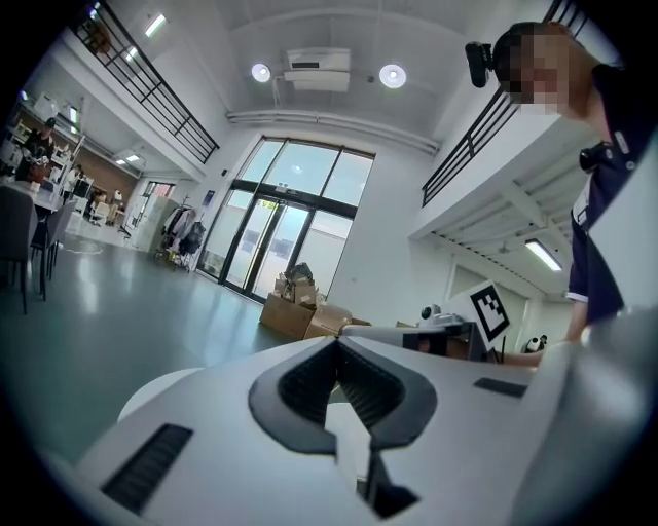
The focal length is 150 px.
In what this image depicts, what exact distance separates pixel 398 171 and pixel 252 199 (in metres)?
3.64

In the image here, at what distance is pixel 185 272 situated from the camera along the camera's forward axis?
285.1cm

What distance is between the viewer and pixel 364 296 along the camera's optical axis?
2.90 m

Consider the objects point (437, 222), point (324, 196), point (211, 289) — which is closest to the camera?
point (437, 222)

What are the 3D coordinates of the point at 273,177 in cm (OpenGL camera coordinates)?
(-149.7, 225.1, -370.7)

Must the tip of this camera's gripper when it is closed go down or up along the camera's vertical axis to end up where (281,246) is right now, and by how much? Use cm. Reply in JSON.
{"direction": "up", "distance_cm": 40.3}

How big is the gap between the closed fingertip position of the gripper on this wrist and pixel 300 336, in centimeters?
244.8

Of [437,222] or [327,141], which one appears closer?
[437,222]

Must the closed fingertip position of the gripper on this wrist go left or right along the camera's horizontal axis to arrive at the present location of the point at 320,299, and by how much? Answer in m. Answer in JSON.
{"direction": "left", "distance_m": 0.186}

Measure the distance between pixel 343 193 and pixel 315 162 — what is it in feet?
4.15

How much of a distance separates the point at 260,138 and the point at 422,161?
4.73 m

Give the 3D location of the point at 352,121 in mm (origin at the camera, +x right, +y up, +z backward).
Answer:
(538, 3466, -3053)

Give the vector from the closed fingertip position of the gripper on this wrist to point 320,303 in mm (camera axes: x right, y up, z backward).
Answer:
(-172, -634, -2366)

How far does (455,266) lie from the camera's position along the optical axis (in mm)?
2826

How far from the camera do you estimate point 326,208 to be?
3.40 m

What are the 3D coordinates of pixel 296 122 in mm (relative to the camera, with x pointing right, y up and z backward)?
(-950, 3924, -3465)

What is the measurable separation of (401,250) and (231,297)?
3586 mm

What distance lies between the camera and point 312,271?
326.2cm

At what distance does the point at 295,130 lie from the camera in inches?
138.10

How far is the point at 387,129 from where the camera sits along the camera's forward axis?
2978 millimetres

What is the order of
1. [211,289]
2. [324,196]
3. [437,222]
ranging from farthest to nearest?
[324,196] > [211,289] > [437,222]

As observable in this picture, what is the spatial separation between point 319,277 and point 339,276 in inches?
18.91

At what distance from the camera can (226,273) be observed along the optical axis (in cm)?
333.3

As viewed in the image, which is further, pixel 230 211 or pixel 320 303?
pixel 230 211

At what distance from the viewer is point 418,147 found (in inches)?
119.77

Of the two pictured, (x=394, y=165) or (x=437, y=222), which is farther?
(x=394, y=165)

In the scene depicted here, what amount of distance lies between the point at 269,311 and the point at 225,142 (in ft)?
17.49
